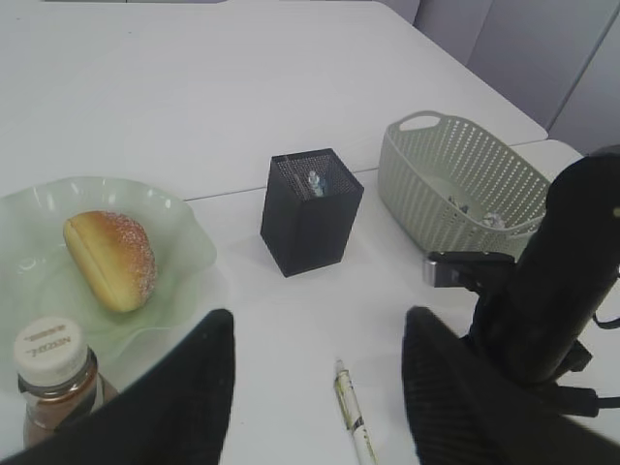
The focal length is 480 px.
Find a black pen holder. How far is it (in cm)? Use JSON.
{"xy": [313, 198], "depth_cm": 43.9}
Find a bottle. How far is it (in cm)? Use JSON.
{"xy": [63, 387], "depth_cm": 24.2}
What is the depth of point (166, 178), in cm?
58.9
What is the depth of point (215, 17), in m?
0.973
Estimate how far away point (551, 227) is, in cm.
31.0
